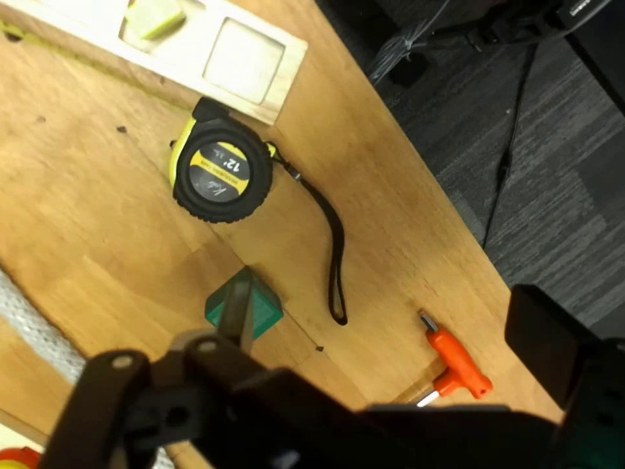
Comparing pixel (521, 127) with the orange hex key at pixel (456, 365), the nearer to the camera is the orange hex key at pixel (456, 365).
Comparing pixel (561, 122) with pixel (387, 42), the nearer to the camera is pixel (387, 42).
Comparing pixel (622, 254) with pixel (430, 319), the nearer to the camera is pixel (430, 319).
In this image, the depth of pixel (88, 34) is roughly 260 mm.
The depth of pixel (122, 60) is 277 mm.
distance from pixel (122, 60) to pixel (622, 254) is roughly 1555 mm
